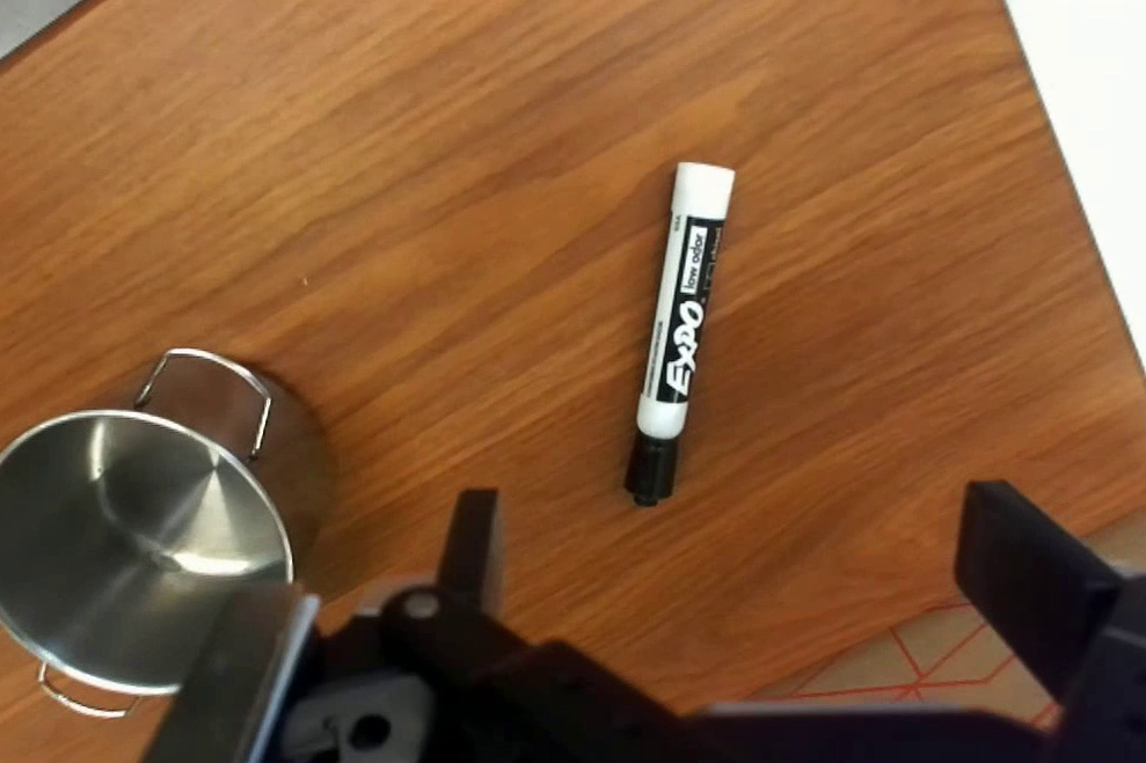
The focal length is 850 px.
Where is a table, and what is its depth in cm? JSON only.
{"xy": [425, 230], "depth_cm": 28.8}
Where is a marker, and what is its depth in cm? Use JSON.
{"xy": [683, 307], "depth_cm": 28.6}
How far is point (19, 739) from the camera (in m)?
0.359
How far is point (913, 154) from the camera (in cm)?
28.1
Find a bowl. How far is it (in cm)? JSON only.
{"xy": [75, 511], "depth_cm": 30.5}
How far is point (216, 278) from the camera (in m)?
0.293
